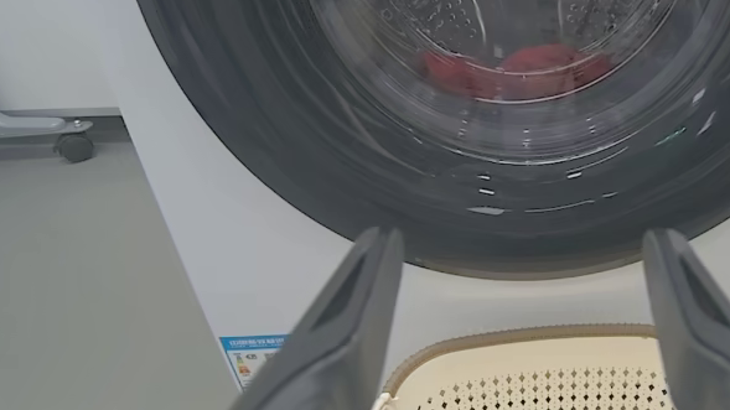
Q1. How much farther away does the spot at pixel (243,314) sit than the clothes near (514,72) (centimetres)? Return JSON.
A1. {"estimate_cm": 8.7}

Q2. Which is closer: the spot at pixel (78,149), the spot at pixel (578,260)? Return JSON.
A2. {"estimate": "spot at pixel (578,260)"}

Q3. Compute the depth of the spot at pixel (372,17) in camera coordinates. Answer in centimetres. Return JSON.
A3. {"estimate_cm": 43.4}

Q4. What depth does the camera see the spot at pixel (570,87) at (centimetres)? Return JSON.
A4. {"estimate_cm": 45.3}

